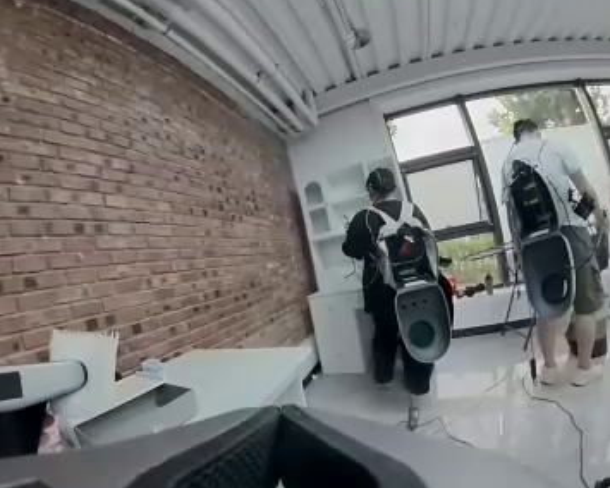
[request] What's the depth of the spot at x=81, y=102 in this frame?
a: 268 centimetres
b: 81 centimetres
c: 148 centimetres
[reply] b: 81 centimetres
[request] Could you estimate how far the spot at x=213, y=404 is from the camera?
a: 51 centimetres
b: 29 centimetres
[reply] a: 51 centimetres
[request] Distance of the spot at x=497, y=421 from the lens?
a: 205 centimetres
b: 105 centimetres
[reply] b: 105 centimetres
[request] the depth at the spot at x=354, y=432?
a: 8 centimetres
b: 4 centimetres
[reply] a: 8 centimetres
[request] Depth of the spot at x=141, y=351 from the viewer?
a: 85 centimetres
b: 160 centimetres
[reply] a: 85 centimetres
